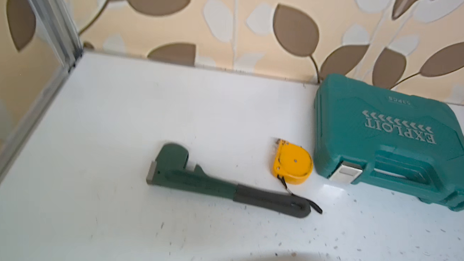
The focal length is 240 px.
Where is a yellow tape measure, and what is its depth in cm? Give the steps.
Position in the image: (292, 165)
Opposite edges: (274, 159), (312, 167)
Span in pixels = √((312 - 274)² + (167 - 159)²) = 39 px
True span ≈ 5.8 cm
Depth = focal length × true span / span in pixels = 240 × 5.8 / 39 = 35.7 cm
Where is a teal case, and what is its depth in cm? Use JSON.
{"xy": [386, 131], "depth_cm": 37.2}
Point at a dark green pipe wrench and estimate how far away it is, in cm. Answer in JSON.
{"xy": [169, 174], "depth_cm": 31.6}
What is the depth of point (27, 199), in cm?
29.0
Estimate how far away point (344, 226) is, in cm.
33.1
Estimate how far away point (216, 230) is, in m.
0.302
